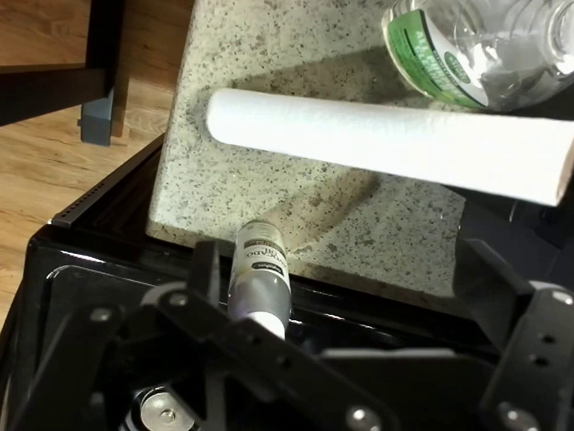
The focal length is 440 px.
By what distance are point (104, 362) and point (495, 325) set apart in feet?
0.372

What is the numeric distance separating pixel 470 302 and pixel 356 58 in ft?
1.078

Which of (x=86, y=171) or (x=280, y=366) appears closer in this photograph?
(x=280, y=366)

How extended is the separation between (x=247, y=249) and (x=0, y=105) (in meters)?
0.495

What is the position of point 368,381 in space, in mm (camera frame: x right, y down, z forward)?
(16, 34, 90)

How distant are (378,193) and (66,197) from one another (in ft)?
3.812

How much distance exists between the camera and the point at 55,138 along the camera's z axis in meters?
1.268

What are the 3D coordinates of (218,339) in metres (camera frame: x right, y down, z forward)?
(-0.014, 0.026, 0.092)

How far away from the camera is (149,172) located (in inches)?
27.19

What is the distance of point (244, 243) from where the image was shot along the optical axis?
42.6 cm

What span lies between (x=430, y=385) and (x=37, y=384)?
7.8 centimetres

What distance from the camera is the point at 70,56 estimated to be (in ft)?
3.880

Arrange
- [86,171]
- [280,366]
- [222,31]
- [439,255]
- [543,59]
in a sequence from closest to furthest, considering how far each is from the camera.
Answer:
1. [280,366]
2. [543,59]
3. [222,31]
4. [439,255]
5. [86,171]

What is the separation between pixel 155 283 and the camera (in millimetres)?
432

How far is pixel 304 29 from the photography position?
0.416m

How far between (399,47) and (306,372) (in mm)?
368

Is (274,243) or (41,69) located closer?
(274,243)

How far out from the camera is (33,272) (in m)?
0.417

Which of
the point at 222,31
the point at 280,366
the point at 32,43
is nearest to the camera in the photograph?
the point at 280,366

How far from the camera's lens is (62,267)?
0.419 m

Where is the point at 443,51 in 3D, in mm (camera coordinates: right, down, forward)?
(110, -115, 316)

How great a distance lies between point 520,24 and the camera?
0.246 metres
